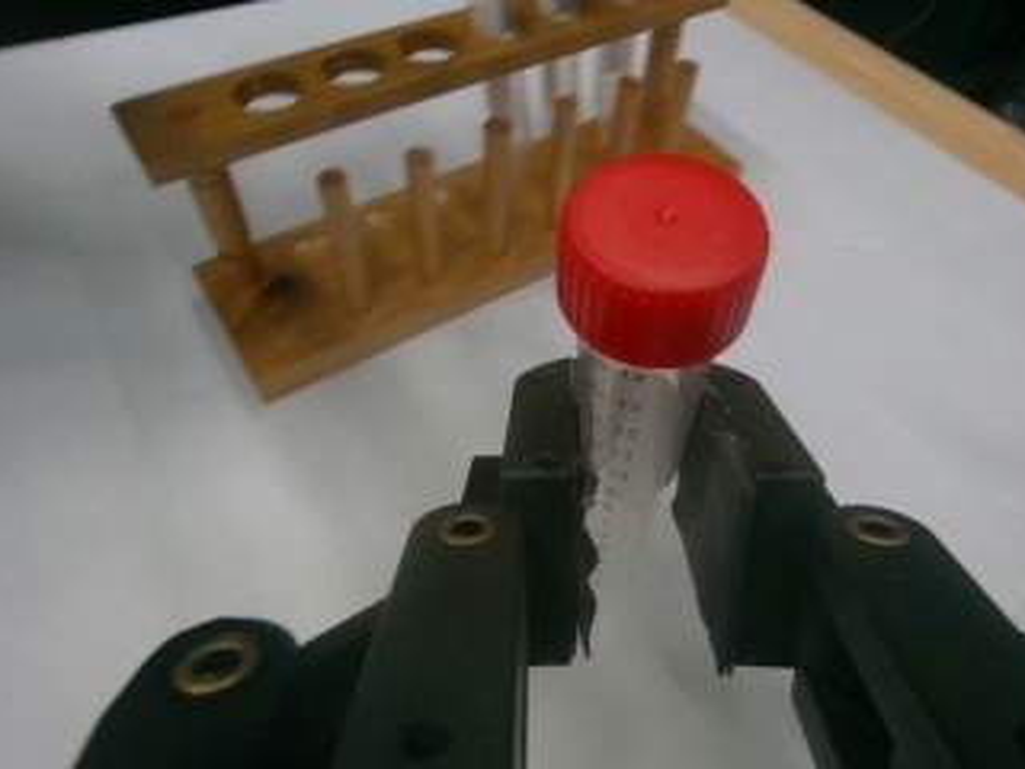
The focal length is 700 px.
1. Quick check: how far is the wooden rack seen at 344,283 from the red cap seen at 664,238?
0.213 metres.
